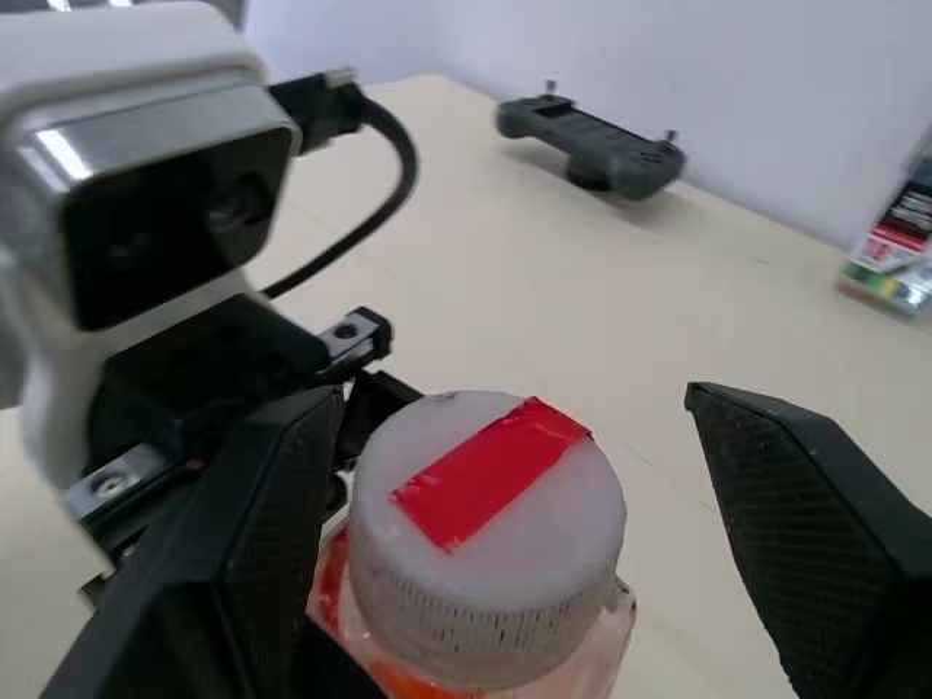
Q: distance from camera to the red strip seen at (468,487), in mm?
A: 91 mm
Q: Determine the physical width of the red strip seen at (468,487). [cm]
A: 1.3 cm
